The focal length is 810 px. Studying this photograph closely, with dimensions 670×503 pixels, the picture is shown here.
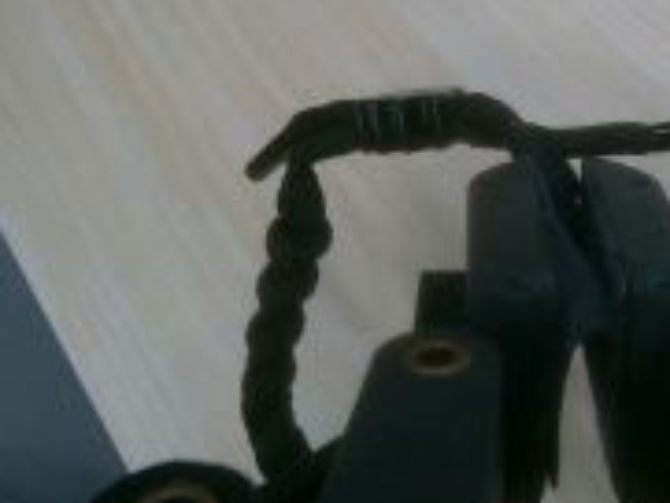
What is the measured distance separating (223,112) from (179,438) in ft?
0.247

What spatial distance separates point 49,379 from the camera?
0.914 feet

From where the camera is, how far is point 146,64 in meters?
0.213

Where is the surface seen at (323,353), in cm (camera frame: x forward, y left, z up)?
(17.6, 0.1, -2.1)

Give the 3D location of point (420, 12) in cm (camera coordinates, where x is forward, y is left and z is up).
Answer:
(18.4, -2.0, 5.6)

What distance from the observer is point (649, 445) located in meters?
0.074

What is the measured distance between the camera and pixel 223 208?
0.637ft

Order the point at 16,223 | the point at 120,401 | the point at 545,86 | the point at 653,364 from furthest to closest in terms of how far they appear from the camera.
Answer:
1. the point at 16,223
2. the point at 120,401
3. the point at 545,86
4. the point at 653,364

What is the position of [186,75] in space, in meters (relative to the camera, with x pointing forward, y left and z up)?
(0.207, 0.036, 0.044)

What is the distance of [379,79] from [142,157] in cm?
6.3

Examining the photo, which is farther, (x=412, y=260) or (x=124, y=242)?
(x=124, y=242)

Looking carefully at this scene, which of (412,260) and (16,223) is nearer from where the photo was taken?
(412,260)

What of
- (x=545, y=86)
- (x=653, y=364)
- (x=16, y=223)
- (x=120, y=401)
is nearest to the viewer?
(x=653, y=364)

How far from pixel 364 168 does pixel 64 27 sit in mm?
101

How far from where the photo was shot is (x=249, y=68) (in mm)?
200

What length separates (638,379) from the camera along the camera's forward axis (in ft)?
0.241

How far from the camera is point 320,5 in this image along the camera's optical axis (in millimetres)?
196

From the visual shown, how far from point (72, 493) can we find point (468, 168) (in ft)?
0.576

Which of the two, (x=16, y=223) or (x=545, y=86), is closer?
(x=545, y=86)

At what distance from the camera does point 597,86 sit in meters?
0.162

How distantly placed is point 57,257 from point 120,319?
26 mm

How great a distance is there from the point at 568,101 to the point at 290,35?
0.072 meters

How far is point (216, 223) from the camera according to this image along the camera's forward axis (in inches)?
7.64
